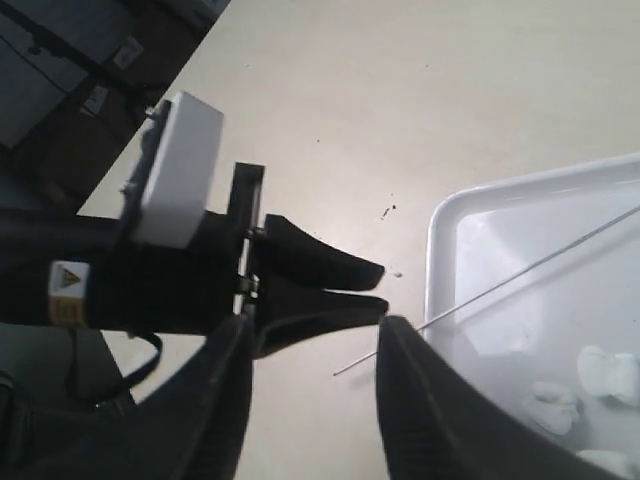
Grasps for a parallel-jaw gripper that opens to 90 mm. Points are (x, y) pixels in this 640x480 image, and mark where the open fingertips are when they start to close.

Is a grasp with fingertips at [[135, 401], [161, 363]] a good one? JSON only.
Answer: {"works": false, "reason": "too_narrow"}

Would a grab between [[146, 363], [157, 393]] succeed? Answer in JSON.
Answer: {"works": true}

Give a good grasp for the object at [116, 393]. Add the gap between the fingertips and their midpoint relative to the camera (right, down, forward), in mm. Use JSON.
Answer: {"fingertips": [[88, 420], [118, 379]], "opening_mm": 50, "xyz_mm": [-212, 179, 492]}

